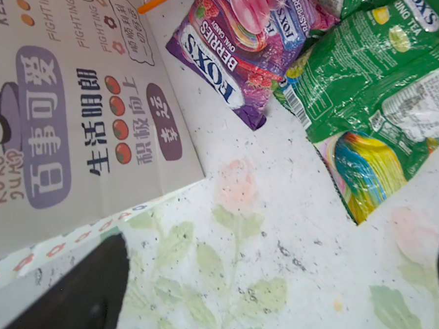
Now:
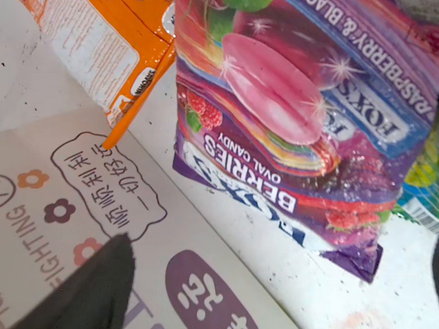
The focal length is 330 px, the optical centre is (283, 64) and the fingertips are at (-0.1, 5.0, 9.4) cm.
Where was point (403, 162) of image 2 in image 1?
[291, 54]
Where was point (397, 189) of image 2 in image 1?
[284, 70]
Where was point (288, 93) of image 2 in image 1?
[256, 7]
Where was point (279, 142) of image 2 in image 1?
[242, 30]
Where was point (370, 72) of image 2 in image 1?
[291, 8]
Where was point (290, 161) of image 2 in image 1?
[243, 41]
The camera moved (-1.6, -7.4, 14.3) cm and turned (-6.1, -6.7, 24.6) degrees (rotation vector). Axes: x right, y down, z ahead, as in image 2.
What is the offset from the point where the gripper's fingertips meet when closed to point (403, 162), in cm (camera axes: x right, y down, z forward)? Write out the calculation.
Match in image 1: (291, 54)
Lens distortion: small
With the camera's turn undone = (291, 54) rotated by (6.1, 6.7, -24.6) degrees = (316, 9)
Shift in y = 9 - 162 = -153 px
Pixels from centre = 9 - 64 = -55 px
Depth = (focal length * move down - pixels from centre * move ahead) / shift = (330 * (-7.4) - (-55) * 14.3) / (-153) = (-2442 - (-786.5)) / (-153) = -1655.5 / (-153) = 10.8 cm
Right of the camera ≈ 3.9 cm
Down from the camera ≈ 3.0 cm
Offset = (right, down, depth) - fingertips = (3.9, 3.0, 10.8) - (-0.1, 5.0, 9.4) = (4.0, -2.0, 1.4) cm
If I closed now, would that point be between the fingertips? no
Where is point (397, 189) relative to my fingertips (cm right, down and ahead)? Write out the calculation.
Match in image 1: (284, 70)
Lens distortion: small
With the camera's turn undone = (284, 70) rotated by (6.1, 6.7, -24.6) degrees = (317, 27)
Shift in y = 27 - 189 = -162 px
Pixels from centre = 27 - 64 = -37 px
Depth = (focal length * move down - pixels from centre * move ahead) / shift = (330 * (-7.4) - (-37) * 14.3) / (-162) = (-2442 - (-529.1)) / (-162) = -1912.9 / (-162) = 11.8 cm
Right of the camera ≈ 4.1 cm
Down from the camera ≈ 4.2 cm
Offset = (right, down, depth) - fingertips = (4.1, 4.2, 11.8) - (-0.1, 5.0, 9.4) = (4.2, -0.8, 2.4) cm
If I closed now, would that point be between the fingertips? no
